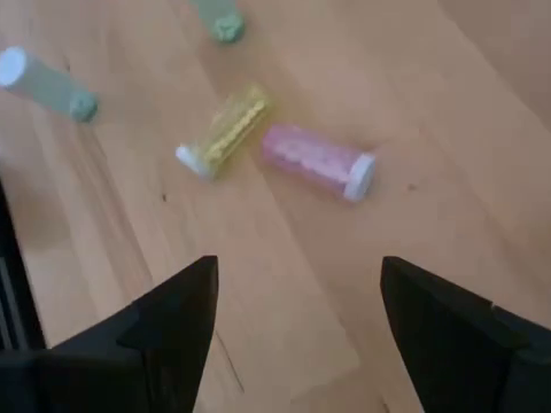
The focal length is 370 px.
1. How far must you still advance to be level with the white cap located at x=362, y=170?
Approx. 9.0 cm
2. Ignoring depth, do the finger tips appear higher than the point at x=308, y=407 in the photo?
Yes
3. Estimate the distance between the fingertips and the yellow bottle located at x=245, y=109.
Approx. 15.1 cm
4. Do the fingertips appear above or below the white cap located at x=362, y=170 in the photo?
Below
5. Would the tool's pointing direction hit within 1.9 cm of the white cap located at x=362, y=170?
No
